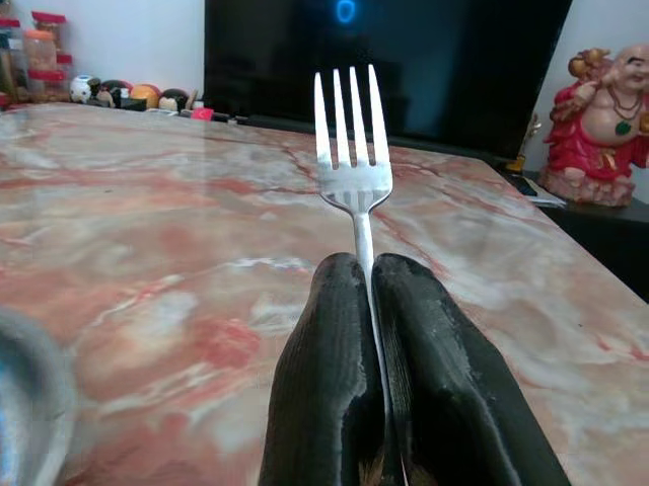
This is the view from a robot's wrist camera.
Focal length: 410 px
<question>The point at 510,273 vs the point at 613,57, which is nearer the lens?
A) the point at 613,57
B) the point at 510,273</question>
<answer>B)</answer>
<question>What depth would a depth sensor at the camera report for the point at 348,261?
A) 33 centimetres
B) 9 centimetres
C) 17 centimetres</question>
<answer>B)</answer>
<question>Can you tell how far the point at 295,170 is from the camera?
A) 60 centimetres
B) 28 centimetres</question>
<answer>A)</answer>
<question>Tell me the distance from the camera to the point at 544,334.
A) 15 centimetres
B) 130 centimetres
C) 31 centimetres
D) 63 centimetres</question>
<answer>C)</answer>
